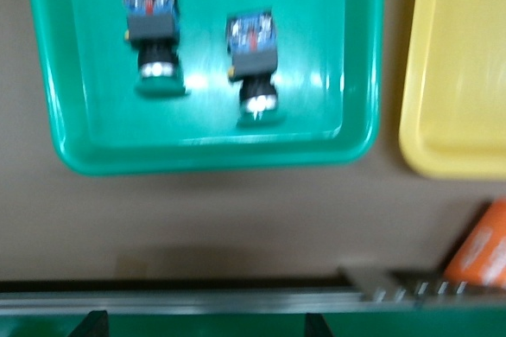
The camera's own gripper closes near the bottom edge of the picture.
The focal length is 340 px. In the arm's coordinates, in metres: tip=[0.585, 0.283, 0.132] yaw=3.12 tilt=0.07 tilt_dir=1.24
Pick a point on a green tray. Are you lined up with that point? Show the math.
Green tray: pixel (110, 130)
Where the gripper would land: (221, 240)
Offset right in the image ≈ -0.090 m
Offset up in the image ≈ 0.097 m
Image right, in the arm's axes = (cos(yaw), sin(yaw)) = (cos(3.12), sin(3.12)) = (-1.000, 0.022)
Image up, in the arm's axes = (-sin(yaw), cos(yaw)) = (-0.022, -1.000)
Move = offset right * image right + offset up * image up = -0.090 * (-1.000, 0.022) + 0.097 * (-0.022, -1.000) = (0.088, -0.099) m
Goal = tip + move = (0.585, 0.283) + (0.088, -0.099) = (0.673, 0.184) m
Distance to move = sqrt(0.088^2 + (-0.099)^2) = 0.132 m
Lined up (within 0.02 m)? 0.132 >= 0.02, so no
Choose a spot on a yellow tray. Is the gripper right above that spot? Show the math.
Yellow tray: pixel (452, 121)
Where the gripper would land: (221, 240)
Offset right in the image ≈ 0.194 m
Offset up in the image ≈ 0.100 m
Image right, in the arm's axes = (cos(yaw), sin(yaw)) = (cos(3.12), sin(3.12)) = (-1.000, 0.022)
Image up, in the arm's axes = (-sin(yaw), cos(yaw)) = (-0.022, -1.000)
Move = offset right * image right + offset up * image up = 0.194 * (-1.000, 0.022) + 0.100 * (-0.022, -1.000) = (-0.196, -0.096) m
Goal = tip + move = (0.585, 0.283) + (-0.196, -0.096) = (0.389, 0.187) m
Distance to move = sqrt((-0.196)^2 + (-0.096)^2) = 0.218 m
Lined up (within 0.02 m)? 0.218 >= 0.02, so no
